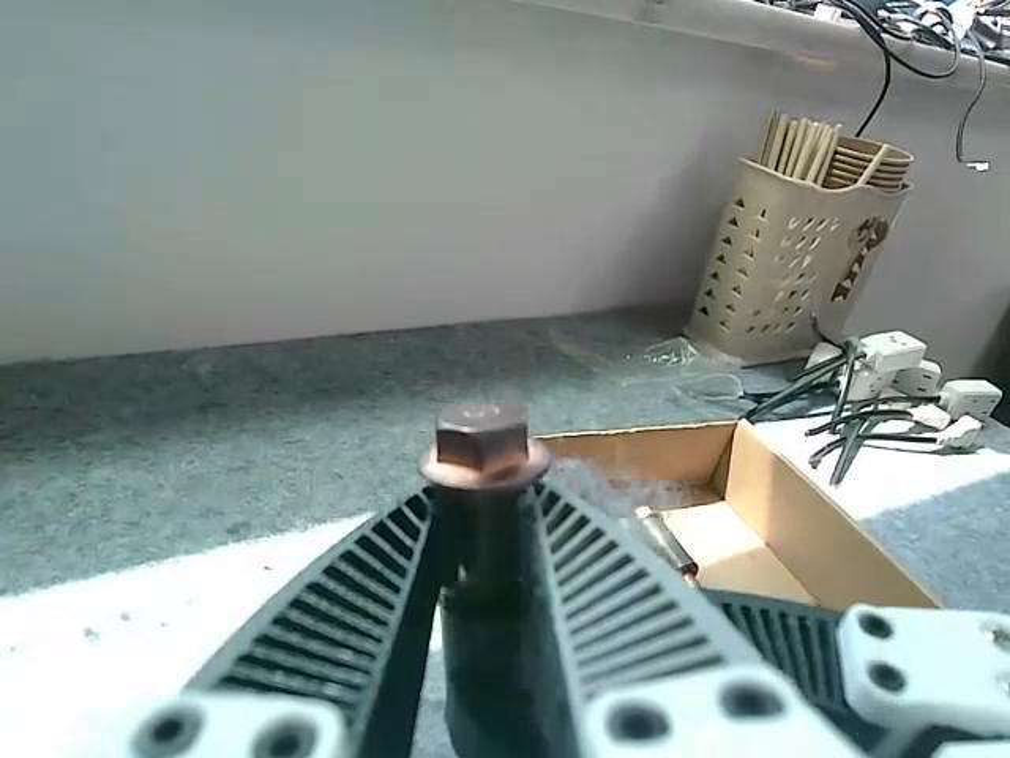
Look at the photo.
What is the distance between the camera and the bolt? 11 cm
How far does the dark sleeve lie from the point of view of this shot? 12 cm
